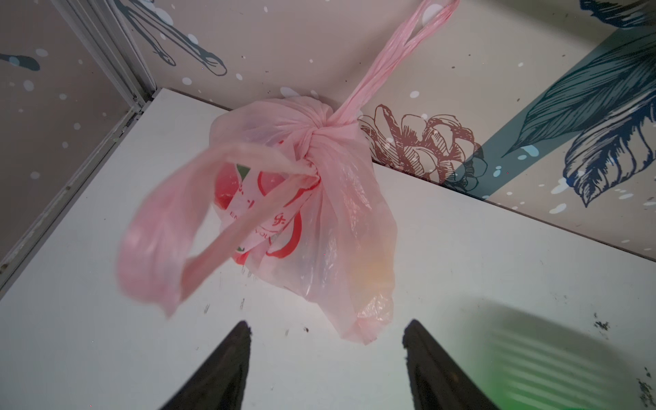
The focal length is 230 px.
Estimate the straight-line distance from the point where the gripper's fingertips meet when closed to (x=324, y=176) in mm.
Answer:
117

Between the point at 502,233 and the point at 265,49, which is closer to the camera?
the point at 265,49

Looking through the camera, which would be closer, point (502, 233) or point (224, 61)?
point (224, 61)

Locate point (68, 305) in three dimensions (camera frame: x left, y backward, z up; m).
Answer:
(0.284, -0.254, -0.109)

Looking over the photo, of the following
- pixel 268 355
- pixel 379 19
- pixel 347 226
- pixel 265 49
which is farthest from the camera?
pixel 265 49

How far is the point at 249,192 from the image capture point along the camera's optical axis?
197 millimetres

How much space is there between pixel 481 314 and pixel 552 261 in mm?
177

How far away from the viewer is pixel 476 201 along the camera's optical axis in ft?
1.340

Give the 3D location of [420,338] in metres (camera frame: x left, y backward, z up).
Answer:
(-0.033, -0.082, -0.046)

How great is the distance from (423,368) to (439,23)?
281 mm

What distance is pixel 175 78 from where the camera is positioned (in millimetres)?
377

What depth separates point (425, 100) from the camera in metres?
0.307

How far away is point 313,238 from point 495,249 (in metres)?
0.343

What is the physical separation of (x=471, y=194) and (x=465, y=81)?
0.227 m

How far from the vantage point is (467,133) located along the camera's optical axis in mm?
332

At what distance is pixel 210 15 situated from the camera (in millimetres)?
282

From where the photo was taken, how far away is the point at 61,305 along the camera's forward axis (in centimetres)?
25.2

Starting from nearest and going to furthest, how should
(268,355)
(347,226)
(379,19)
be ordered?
(347,226)
(379,19)
(268,355)

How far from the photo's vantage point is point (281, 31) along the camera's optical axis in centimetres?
27.8

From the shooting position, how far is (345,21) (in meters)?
0.254

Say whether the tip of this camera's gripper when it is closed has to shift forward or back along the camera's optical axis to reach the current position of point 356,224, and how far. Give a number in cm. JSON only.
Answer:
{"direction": "forward", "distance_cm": 11.1}

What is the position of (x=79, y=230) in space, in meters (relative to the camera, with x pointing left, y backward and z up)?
(0.303, -0.282, -0.035)

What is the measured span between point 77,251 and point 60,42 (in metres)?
0.245

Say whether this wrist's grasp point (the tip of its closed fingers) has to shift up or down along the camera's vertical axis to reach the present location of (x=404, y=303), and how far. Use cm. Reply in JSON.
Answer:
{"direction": "down", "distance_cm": 8.4}

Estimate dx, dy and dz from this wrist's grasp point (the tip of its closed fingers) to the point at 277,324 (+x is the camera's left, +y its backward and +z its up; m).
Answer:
(0.060, -0.189, -0.092)

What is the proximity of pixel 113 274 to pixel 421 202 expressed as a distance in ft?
1.418

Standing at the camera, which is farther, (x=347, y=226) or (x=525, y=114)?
(x=525, y=114)
